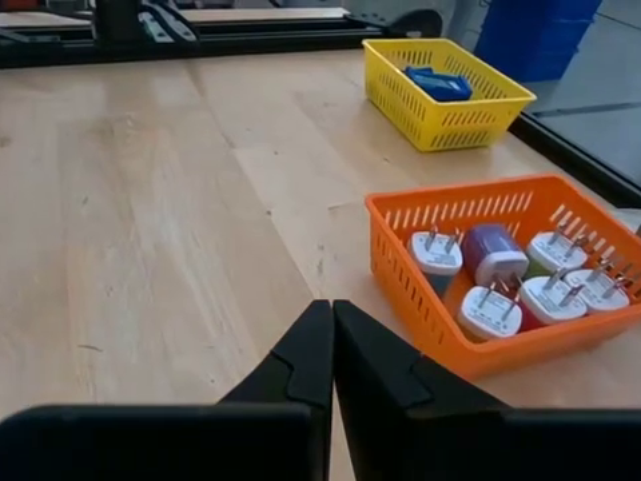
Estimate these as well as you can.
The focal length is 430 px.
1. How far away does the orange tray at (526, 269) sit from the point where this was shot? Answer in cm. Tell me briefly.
The camera sees the orange tray at (526, 269) at a depth of 28.5 centimetres.
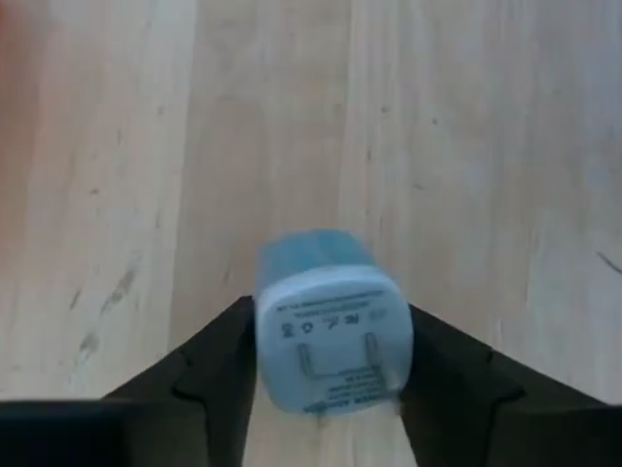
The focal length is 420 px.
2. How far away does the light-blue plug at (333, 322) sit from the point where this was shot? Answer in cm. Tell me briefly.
The camera sees the light-blue plug at (333, 322) at a depth of 7.9 centimetres.
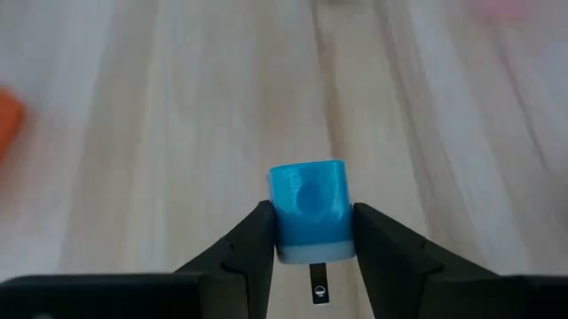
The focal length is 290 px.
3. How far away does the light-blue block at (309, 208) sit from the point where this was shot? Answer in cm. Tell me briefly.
The camera sees the light-blue block at (309, 208) at a depth of 8.9 centimetres.
